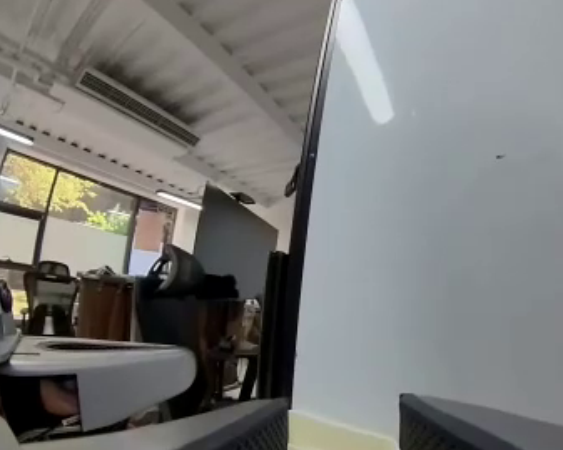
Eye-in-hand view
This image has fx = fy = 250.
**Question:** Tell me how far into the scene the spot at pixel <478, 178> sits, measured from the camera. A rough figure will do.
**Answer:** 182 mm

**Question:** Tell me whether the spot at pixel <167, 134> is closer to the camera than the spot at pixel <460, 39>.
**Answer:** no

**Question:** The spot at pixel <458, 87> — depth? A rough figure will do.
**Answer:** 216 mm

